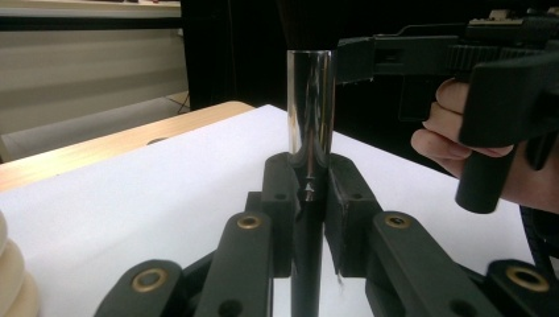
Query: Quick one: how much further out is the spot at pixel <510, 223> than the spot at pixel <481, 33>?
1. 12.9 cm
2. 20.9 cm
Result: 2. 20.9 cm
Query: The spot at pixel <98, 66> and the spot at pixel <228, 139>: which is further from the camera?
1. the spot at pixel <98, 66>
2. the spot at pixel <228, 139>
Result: 1. the spot at pixel <98, 66>
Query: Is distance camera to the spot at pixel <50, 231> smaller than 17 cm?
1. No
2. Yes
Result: 1. No
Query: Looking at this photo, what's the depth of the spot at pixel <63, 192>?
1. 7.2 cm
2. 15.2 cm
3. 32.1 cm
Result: 3. 32.1 cm
